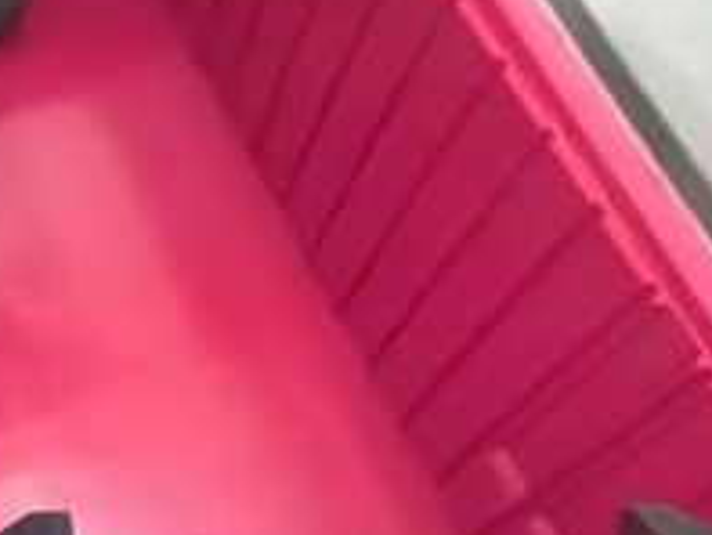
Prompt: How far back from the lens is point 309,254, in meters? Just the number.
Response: 0.583

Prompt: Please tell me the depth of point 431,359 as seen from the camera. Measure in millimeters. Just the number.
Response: 515

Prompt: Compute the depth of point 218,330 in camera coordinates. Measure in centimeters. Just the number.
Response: 55.4

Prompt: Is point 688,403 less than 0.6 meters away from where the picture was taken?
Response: Yep.

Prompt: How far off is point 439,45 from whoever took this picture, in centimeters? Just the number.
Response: 44.9

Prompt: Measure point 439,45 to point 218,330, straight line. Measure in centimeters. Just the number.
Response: 18.0

